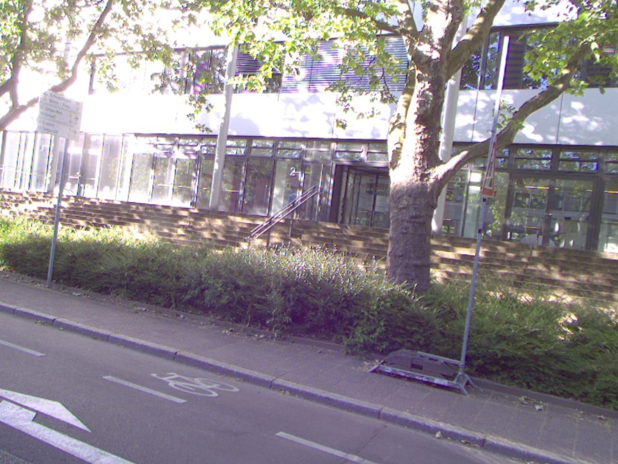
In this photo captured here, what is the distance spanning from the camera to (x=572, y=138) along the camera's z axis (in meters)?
19.6

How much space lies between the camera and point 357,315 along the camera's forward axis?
849cm

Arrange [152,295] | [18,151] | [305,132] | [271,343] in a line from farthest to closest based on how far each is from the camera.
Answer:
[18,151] → [305,132] → [152,295] → [271,343]

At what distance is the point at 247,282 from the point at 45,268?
15.0 feet

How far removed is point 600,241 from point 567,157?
5.81 m

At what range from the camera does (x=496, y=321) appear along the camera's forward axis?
8.54m

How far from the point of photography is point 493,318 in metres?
8.73

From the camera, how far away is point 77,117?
1084 centimetres

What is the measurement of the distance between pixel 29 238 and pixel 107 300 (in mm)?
3026

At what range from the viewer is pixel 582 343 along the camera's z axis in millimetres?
8503

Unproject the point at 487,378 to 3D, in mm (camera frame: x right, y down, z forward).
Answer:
(2236, 1787, 7932)

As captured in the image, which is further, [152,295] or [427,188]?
[152,295]

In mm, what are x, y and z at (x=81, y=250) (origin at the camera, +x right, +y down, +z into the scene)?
(-4453, 344, 11139)

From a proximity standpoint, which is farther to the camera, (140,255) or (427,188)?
(140,255)

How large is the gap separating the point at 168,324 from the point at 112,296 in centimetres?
189

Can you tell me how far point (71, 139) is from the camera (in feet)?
35.4

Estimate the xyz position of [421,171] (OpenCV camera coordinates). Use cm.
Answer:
(159, -84, 891)

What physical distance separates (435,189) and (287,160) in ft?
49.8

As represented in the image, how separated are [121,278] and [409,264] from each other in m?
5.03

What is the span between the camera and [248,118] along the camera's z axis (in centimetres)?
2436

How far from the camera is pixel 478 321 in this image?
329 inches

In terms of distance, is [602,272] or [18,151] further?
[18,151]

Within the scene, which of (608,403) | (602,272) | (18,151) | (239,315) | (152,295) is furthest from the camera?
(18,151)
